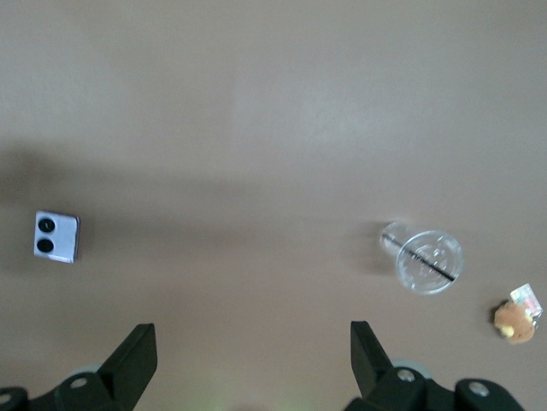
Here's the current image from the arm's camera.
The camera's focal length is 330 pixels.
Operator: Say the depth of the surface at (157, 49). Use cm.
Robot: 57.1
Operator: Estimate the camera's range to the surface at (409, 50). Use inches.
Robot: 22.3
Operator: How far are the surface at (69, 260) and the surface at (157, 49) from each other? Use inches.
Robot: 16.7
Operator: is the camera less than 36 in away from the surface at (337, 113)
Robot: Yep.
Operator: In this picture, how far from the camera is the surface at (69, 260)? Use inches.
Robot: 24.7
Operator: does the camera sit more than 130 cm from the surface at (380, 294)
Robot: Nope.
